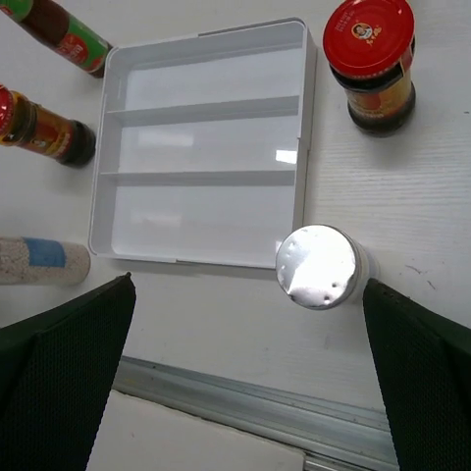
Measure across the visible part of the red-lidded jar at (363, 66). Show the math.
True size ≈ 6.1 cm
Edge pixels: (331, 67), (411, 65)
Size in the image = √((411 - 331)² + (67 - 65)²) = 80 px
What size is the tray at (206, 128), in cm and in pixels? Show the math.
True size ≈ 26.8 cm
Edge pixels: (194, 261), (211, 32)
Size in the image = √((211 - 194)² + (261 - 32)²) = 230 px
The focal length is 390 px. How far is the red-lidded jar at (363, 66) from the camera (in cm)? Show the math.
Depth = focal length × true size / size in the image = 390 × 6.1 / 80 = 29.7 cm
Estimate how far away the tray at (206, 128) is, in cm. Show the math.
Depth = focal length × true size / size in the image = 390 × 26.8 / 230 = 45.4 cm
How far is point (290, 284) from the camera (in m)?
0.265
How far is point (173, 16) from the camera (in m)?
0.519
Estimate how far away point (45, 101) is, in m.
0.597
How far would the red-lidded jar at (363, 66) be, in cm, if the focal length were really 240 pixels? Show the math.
Depth = focal length × true size / size in the image = 240 × 6.1 / 80 = 18.3 cm
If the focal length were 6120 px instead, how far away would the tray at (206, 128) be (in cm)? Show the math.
Depth = focal length × true size / size in the image = 6120 × 26.8 / 230 = 713.1 cm
